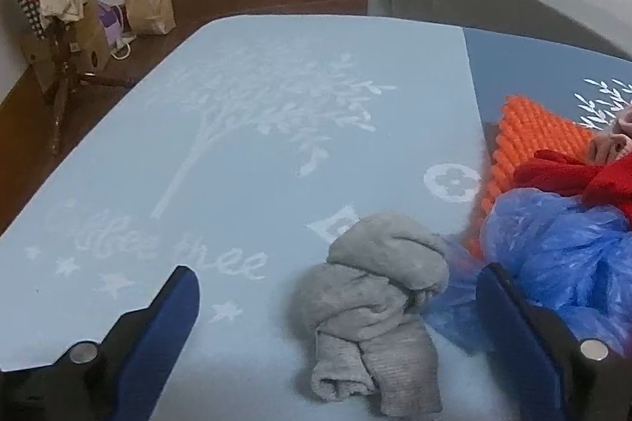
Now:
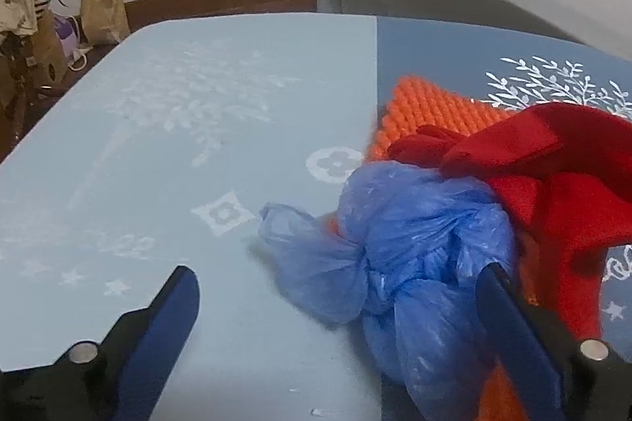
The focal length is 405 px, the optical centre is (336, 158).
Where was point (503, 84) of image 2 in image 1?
[591, 106]
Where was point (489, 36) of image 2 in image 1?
[569, 55]
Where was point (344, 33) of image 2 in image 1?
[431, 42]
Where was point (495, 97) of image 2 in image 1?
[587, 120]
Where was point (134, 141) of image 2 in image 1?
[226, 143]
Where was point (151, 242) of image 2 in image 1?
[263, 259]
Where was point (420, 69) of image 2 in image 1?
[512, 86]
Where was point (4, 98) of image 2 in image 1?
[43, 83]
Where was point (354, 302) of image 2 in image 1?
hidden
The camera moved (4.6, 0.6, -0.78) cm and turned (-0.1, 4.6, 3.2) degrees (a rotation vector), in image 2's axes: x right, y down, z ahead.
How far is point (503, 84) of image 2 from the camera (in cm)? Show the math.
Match in image 1: (591, 106)
Lens distortion: too large to triangulate
Depth: about 30.5 cm
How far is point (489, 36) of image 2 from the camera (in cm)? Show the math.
Match in image 1: (569, 55)
Lens distortion: too large to triangulate
Depth: about 37.9 cm
